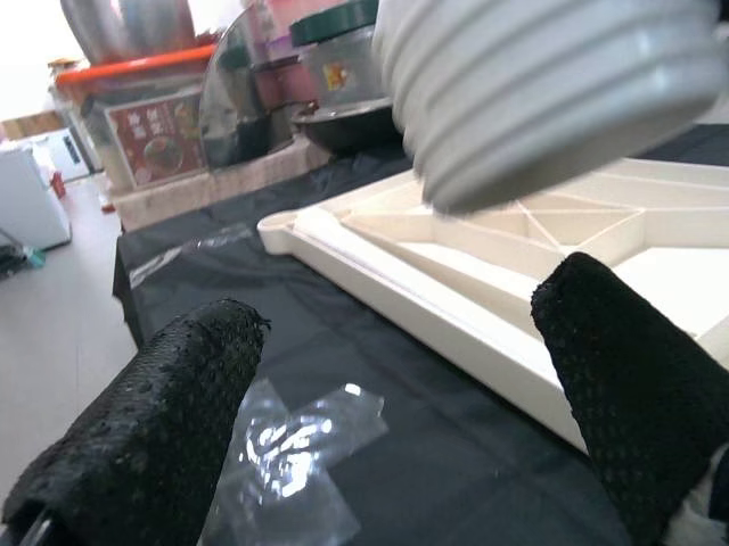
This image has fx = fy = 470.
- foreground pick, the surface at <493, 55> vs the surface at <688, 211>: the surface at <493, 55>
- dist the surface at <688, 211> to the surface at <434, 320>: 239 mm
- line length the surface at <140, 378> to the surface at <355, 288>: 353 mm
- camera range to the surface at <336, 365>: 344 mm
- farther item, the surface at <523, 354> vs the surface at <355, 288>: the surface at <355, 288>
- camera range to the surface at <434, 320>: 323 mm
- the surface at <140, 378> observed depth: 66 mm
